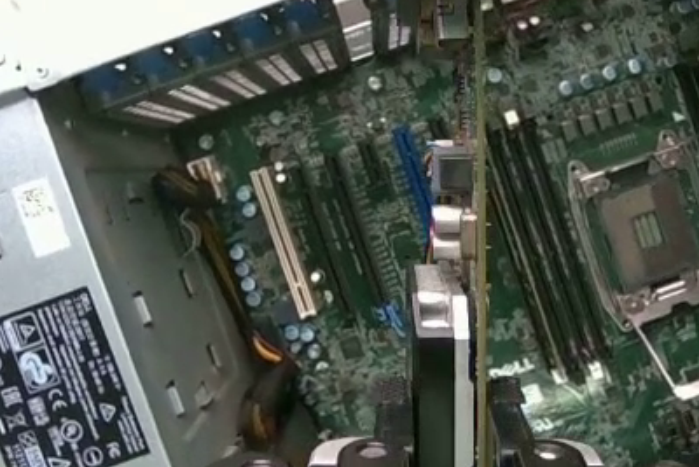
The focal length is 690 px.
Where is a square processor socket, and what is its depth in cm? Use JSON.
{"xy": [647, 228], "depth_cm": 39.3}
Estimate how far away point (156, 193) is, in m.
0.33
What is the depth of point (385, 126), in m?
0.39
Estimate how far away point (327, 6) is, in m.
0.28
